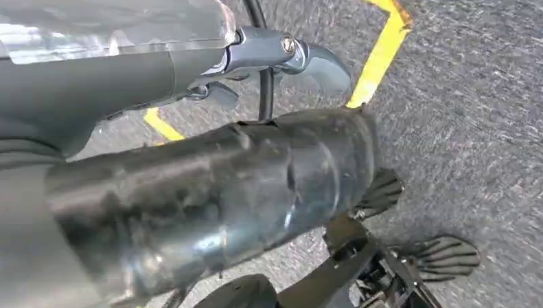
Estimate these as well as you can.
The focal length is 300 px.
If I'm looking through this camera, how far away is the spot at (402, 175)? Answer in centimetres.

Approximately 67.3 cm

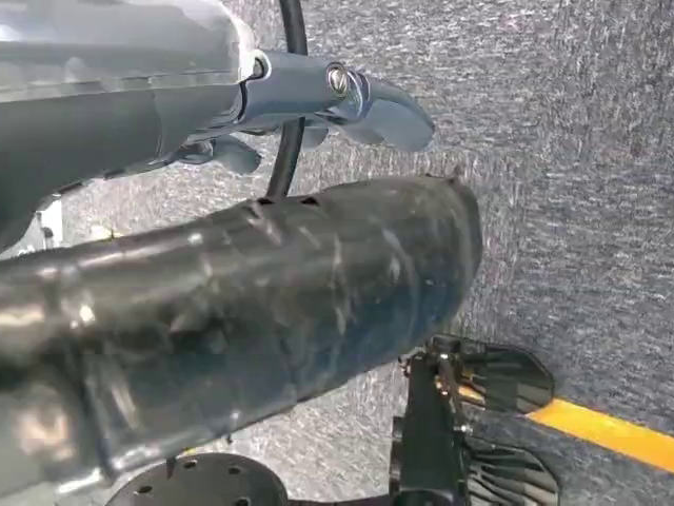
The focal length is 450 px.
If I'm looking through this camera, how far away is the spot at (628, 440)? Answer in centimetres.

Approximately 60.4 cm

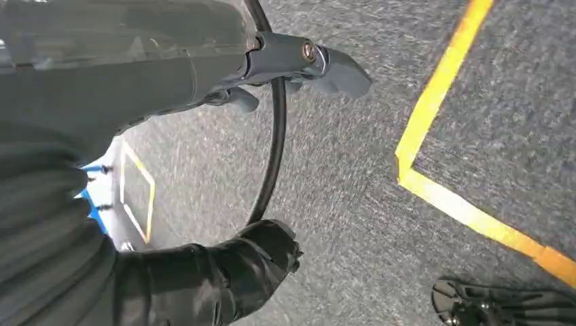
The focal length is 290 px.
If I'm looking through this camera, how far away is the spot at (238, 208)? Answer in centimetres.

Approximately 102.7 cm

